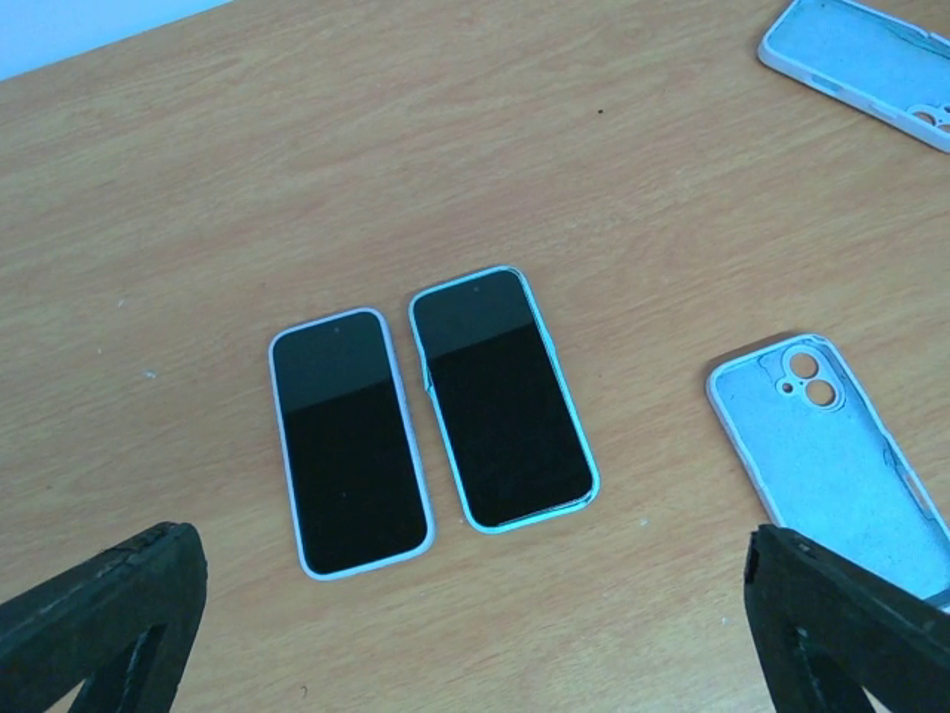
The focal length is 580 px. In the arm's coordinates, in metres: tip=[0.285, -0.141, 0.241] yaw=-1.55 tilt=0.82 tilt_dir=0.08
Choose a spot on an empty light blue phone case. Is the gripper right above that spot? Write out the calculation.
Empty light blue phone case: pixel (831, 461)
Spot straight below the gripper: (504, 571)
Offset right in the image ≈ 0.180 m
Offset up in the image ≈ 0.057 m
Image right, in the arm's axes = (cos(yaw), sin(yaw)) = (cos(-1.55), sin(-1.55)) = (0.021, -1.000)
Image up, in the arm's axes = (-sin(yaw), cos(yaw)) = (1.000, 0.021)
Move = offset right × image right + offset up × image up = 0.180 × (0.021, -1.000) + 0.057 × (1.000, 0.021) = (0.061, -0.179) m
Goal = tip + move = (0.285, -0.141) + (0.061, -0.179) = (0.346, -0.320) m
Length of the move = √(0.061² + (-0.179)²) = 0.189 m
Lined up (within 0.02 m)? 0.189 ≥ 0.02, so no
